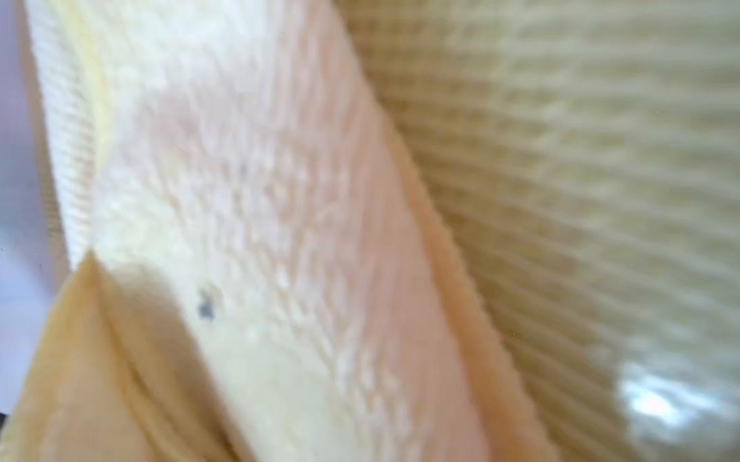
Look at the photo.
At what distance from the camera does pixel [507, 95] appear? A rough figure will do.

~2 inches

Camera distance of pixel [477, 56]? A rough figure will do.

~2 inches

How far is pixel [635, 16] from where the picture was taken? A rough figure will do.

~2 inches

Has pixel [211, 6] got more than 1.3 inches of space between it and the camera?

yes

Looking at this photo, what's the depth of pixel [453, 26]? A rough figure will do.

~2 inches

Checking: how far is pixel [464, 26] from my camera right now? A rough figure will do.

~2 inches

